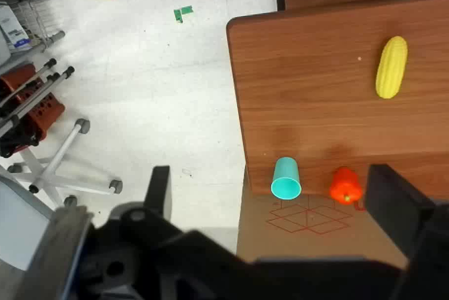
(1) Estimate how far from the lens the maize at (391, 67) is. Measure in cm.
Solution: 52.9 centimetres
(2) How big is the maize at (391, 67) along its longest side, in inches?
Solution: 3.8 inches
